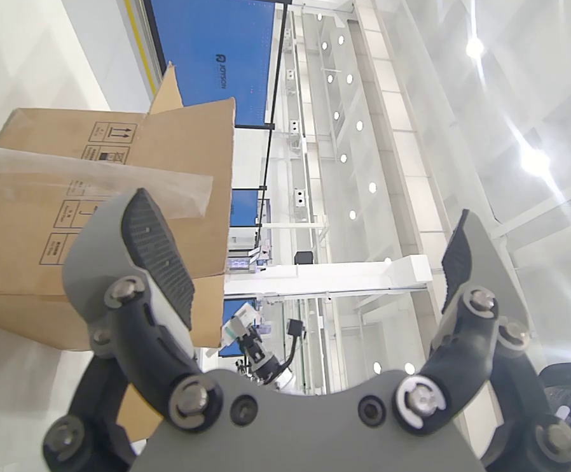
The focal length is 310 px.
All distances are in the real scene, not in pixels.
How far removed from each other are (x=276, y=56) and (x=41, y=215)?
2.79m

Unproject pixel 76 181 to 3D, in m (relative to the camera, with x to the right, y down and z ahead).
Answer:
(-0.226, -0.058, 0.332)

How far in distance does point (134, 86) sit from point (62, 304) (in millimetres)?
2596

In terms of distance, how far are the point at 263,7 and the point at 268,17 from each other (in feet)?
0.30

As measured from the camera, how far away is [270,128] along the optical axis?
3.51 m

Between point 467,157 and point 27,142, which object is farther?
point 467,157

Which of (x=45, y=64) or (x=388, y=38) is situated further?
(x=388, y=38)

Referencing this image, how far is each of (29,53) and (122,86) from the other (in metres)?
2.12

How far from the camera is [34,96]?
1.310 feet

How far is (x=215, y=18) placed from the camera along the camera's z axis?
2.27 m

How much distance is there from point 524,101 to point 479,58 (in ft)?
3.17

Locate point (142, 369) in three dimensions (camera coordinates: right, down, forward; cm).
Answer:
(-3.3, 3.1, 7.5)

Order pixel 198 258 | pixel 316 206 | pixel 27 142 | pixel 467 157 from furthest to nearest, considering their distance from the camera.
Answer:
1. pixel 316 206
2. pixel 467 157
3. pixel 27 142
4. pixel 198 258

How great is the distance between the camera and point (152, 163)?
1.125 feet

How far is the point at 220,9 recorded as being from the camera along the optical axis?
2201 millimetres

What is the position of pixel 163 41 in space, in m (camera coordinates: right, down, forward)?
(-1.064, -1.665, 2.463)

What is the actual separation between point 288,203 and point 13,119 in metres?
6.56

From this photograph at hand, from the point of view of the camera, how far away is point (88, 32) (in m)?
1.61

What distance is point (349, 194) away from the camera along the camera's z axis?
6886mm

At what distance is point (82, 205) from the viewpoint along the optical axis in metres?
0.32

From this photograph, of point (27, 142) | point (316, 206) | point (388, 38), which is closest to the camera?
point (27, 142)

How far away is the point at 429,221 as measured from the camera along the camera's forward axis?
4.62m

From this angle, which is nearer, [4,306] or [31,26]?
[4,306]
